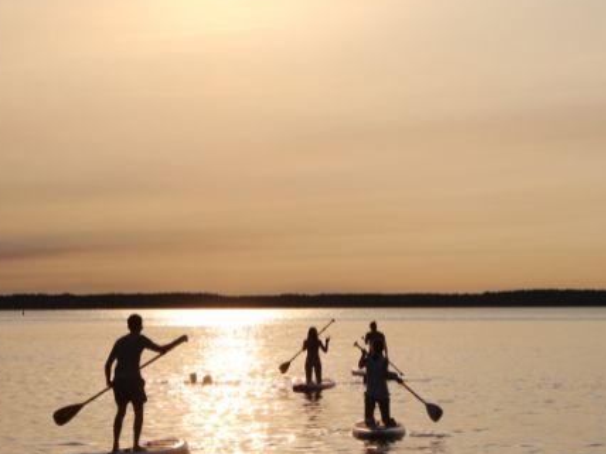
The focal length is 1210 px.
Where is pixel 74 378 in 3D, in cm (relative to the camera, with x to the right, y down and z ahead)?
(-1118, 741, 5907)

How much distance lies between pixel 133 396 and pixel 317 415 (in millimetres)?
13701

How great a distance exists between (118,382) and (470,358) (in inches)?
2204

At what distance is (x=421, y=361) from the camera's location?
75035 mm

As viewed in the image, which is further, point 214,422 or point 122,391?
point 214,422

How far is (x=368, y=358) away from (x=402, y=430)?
6.97 feet

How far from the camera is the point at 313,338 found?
4341 cm

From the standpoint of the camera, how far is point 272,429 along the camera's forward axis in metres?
31.7

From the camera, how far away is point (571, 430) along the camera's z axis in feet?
104

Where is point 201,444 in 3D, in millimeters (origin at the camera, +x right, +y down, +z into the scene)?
(-2371, 5108, 28231)

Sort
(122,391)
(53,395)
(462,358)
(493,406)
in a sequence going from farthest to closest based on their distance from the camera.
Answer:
1. (462,358)
2. (53,395)
3. (493,406)
4. (122,391)

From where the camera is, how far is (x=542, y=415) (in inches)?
1422

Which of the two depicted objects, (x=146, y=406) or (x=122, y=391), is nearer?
(x=122, y=391)

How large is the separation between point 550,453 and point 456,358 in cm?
5124

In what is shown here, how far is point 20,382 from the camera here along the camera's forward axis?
2162 inches

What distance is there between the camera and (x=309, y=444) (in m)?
27.9

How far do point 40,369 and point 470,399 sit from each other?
32126 mm

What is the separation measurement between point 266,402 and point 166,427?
895 centimetres

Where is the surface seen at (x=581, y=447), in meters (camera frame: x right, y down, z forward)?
(6.42, 5.10, 27.70)

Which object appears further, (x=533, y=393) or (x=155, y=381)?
(x=155, y=381)

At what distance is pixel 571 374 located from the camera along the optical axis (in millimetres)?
58279

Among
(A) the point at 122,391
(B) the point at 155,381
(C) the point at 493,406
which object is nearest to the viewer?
(A) the point at 122,391

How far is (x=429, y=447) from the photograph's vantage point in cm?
2759
